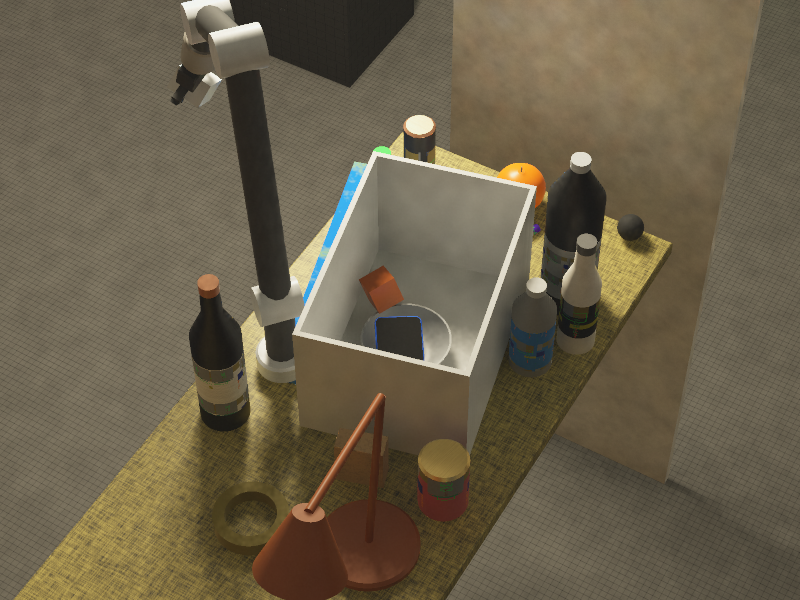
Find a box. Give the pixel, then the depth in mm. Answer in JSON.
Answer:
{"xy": [361, 458], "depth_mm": 2523}

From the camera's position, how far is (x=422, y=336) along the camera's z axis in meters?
2.674

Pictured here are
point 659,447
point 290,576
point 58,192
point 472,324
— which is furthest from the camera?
point 58,192

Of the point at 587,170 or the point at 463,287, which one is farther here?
the point at 463,287

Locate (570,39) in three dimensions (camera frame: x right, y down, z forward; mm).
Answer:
(288, -441, 2963)

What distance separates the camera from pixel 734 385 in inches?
152.55

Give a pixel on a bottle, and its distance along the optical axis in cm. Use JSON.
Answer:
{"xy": [580, 300], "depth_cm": 262.9}

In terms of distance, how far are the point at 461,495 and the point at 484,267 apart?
46.8 centimetres

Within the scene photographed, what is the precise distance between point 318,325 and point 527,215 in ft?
1.167

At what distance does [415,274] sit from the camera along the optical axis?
2830 millimetres

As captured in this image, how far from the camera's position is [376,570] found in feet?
8.068

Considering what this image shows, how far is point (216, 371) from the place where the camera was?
252.3 cm

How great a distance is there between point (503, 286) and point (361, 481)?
354mm

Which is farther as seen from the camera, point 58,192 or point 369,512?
point 58,192

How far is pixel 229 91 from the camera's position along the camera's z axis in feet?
7.752

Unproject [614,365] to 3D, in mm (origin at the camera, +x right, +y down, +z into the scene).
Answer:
(431, 132, 3517)

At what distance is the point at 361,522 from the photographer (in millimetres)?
2511

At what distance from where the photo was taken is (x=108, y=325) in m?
3.992

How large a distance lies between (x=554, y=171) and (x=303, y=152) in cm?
125.5
